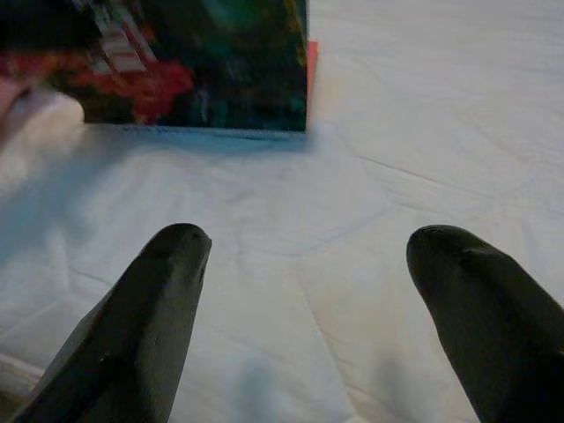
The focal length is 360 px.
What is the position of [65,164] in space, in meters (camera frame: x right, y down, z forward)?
(-0.151, -0.032, 0.251)

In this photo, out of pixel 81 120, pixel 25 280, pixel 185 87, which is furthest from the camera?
pixel 81 120

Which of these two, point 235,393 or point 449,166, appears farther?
point 449,166

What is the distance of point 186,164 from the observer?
0.248 metres

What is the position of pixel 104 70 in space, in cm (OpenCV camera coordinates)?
(-11.7, -9.2, 23.7)

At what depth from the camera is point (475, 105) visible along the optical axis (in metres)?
0.283

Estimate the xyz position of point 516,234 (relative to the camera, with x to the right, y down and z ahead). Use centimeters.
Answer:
(13.5, 1.5, 20.6)

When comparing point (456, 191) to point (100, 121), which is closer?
point (456, 191)

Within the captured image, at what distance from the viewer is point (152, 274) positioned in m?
0.071

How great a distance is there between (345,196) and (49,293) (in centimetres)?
18.4

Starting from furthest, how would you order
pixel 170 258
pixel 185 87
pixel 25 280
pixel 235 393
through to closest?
pixel 185 87, pixel 25 280, pixel 235 393, pixel 170 258

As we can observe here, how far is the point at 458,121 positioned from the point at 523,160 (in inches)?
2.11

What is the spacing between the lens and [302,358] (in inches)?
7.03

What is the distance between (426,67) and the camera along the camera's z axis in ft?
1.056

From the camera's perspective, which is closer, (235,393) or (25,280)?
(235,393)

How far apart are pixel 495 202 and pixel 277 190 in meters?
0.136

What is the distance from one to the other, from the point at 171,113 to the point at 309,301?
167 mm

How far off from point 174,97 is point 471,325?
23.2 cm

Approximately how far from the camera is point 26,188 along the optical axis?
0.789ft

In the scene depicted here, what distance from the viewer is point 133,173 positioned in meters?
0.244

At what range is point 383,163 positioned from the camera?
244mm

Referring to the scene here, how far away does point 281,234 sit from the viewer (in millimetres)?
212

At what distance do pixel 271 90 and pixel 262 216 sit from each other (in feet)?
0.281
